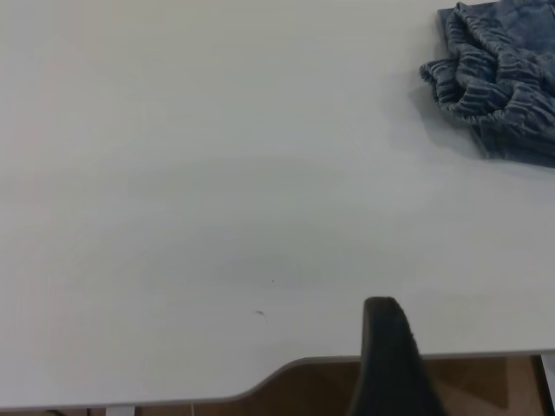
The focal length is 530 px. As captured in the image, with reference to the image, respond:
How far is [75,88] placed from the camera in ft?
1.746

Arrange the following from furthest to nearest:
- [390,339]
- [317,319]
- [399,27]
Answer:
[399,27] > [317,319] > [390,339]

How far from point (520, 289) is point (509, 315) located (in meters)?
0.024

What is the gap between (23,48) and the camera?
570 mm

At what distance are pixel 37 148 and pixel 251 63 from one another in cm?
21.9

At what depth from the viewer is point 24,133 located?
50.6 cm

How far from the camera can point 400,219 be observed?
431 mm

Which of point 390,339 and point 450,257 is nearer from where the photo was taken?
point 390,339

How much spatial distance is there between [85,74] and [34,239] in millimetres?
190

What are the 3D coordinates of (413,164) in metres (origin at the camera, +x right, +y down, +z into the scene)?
(0.112, -0.043, 0.459)

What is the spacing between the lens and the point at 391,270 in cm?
40.9

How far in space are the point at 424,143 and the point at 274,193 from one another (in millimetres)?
141

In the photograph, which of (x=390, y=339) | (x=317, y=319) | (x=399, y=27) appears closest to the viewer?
(x=390, y=339)

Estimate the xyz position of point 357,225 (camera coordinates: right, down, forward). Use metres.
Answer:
(0.061, 0.010, 0.431)

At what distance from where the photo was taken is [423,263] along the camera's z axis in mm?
411

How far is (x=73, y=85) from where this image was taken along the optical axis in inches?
21.08

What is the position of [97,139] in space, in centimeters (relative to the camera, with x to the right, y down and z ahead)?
(-17.2, -6.9, 49.7)

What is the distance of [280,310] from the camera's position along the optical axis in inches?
15.69

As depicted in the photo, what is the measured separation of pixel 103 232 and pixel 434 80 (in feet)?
1.078

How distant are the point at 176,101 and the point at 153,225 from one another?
5.46 inches

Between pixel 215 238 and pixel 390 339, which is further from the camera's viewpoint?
pixel 215 238

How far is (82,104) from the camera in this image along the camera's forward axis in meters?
0.521
